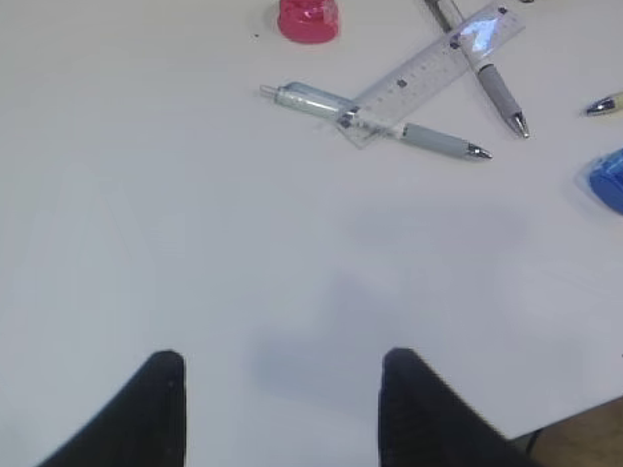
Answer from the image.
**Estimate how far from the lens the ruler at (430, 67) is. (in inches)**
17.0 in

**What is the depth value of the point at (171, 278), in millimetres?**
359 mm

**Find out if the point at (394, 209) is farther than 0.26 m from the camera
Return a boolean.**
true

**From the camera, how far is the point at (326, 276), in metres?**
0.370 m

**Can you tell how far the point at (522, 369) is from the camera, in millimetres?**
361 mm

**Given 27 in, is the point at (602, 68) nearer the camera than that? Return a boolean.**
true

